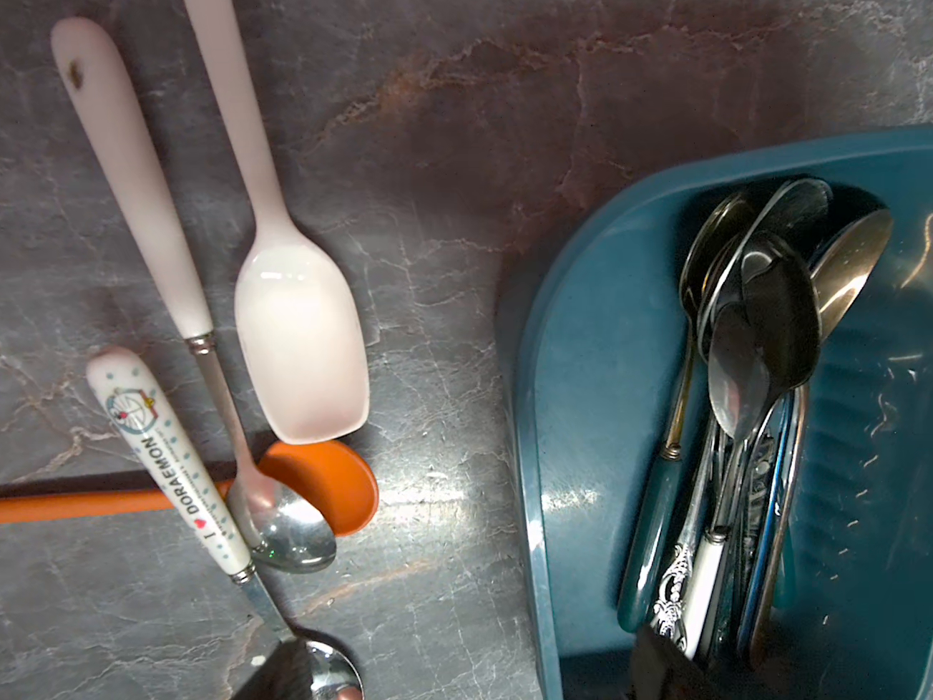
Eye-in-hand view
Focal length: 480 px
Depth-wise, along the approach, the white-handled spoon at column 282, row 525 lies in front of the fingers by 0.072 m.
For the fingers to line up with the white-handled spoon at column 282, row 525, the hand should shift 0.069 m left.
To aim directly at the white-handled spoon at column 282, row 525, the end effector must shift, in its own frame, down.
